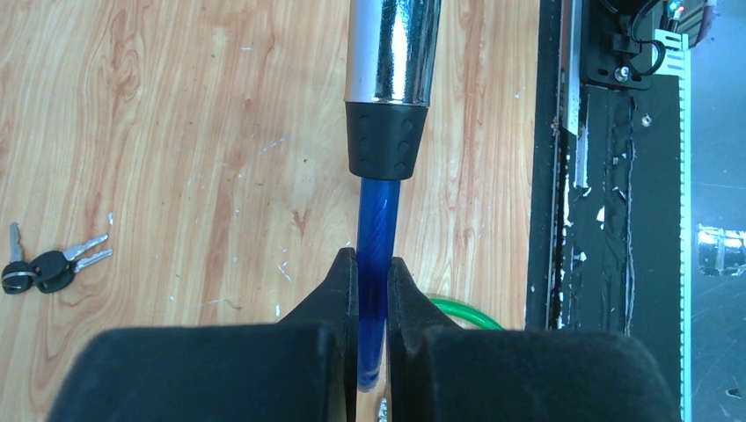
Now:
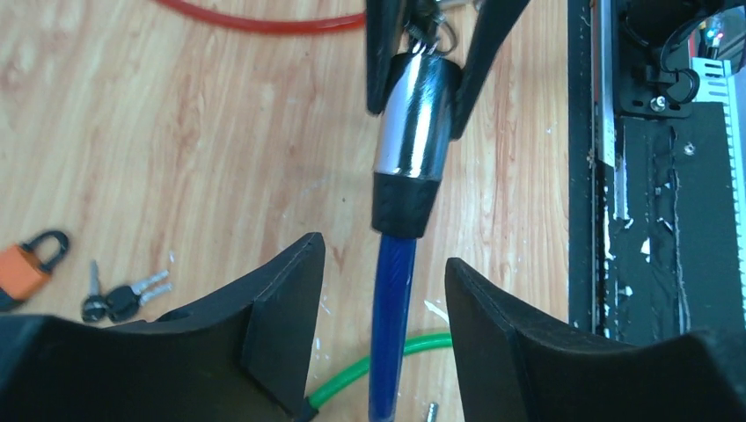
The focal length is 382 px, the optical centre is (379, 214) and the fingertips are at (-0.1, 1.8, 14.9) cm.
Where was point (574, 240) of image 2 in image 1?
[535, 207]
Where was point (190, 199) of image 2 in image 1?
[130, 155]
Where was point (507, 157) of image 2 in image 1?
[475, 122]
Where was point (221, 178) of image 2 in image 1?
[166, 133]
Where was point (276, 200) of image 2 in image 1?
[231, 158]
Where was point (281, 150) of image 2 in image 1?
[236, 104]
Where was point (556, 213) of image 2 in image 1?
[520, 180]
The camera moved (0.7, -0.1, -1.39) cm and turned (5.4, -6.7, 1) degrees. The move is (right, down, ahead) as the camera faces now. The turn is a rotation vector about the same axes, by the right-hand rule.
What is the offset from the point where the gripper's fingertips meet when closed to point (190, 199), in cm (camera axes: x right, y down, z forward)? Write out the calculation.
In image 1: (130, 155)
Lens distortion: small
Corrected for the turn = (130, 155) rotated by (-5.4, 6.7, -1) degrees = (191, 198)
Parallax in x = 191 - 190 = 1 px, too small to triangulate
Estimated depth ≈ 34.8 cm
Right of the camera ≈ -17.4 cm
Down from the camera ≈ -1.5 cm
From the fingertips = (right, down, depth) - fingertips = (-17.4, -1.5, 34.8) - (-0.1, 1.8, 14.9) = (-17.3, -3.3, 19.9) cm
Between the fingers? no
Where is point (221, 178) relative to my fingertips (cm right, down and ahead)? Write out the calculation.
In image 1: (166, 133)
Lens distortion: small
Corrected for the turn = (166, 133) rotated by (-5.4, 6.7, -1) degrees = (223, 176)
Parallax in x = 223 - 221 = 2 px, too small to triangulate
Estimated depth ≈ 35.2 cm
Right of the camera = (x - centre x) * depth / focal length = (221 - 379) * 35.2 / 382 = -14.6 cm
Down from the camera = (y - centre y) * depth / focal length = (178 - 214) * 35.2 / 382 = -3.3 cm
From the fingertips = (right, down, depth) - fingertips = (-14.6, -3.3, 35.2) - (-0.1, 1.8, 14.9) = (-14.5, -5.1, 20.3) cm
Between the fingers? no
